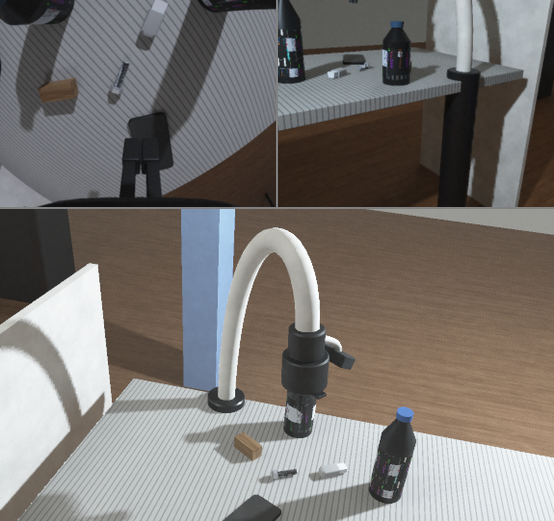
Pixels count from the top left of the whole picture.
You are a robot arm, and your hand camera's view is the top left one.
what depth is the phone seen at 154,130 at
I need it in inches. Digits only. 11.9
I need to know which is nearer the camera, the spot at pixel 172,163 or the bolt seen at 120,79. bolt seen at 120,79
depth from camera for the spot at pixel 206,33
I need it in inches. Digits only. 9.5
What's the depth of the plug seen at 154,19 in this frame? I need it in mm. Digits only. 214
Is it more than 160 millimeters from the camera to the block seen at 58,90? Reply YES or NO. YES
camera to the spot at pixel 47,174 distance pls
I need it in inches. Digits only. 14.3
